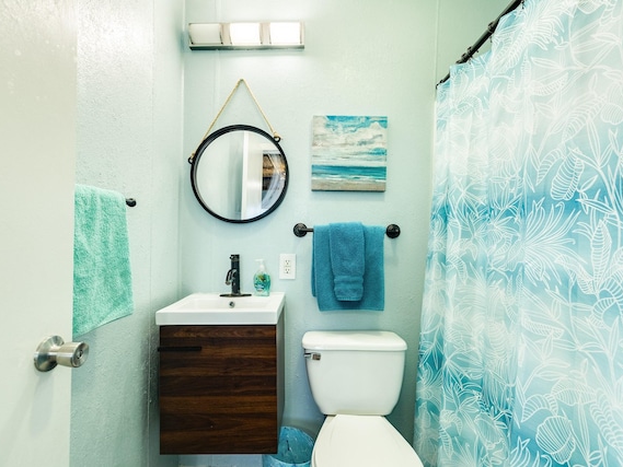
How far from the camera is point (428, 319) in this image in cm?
145

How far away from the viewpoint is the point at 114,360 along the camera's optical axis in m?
1.06

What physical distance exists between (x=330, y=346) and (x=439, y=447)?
58 cm

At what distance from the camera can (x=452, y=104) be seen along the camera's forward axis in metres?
1.35

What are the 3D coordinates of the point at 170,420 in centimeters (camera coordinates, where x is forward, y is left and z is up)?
(119, 54, -71)

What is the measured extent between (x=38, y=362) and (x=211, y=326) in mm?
689

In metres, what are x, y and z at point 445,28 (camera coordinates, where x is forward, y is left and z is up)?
(1.60, -0.67, 1.03)

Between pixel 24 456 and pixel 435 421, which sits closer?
pixel 24 456

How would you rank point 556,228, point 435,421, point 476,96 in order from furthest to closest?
1. point 435,421
2. point 476,96
3. point 556,228

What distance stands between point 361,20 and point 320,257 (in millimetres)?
1211

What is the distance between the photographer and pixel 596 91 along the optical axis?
686 mm

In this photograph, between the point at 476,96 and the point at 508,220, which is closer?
the point at 508,220

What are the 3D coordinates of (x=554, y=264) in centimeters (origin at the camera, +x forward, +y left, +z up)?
(76, -58, -7)

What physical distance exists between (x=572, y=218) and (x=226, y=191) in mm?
1360

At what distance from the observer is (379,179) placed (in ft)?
5.22

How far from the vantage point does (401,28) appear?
1.60 metres

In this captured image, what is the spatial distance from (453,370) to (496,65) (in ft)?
3.61

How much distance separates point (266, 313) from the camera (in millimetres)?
1199

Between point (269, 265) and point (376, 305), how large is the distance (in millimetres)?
560

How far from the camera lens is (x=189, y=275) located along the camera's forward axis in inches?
63.0

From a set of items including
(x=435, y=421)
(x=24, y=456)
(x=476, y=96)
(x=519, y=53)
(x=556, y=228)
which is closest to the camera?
(x=24, y=456)

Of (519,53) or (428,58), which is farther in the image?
(428,58)

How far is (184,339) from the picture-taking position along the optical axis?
3.88 feet
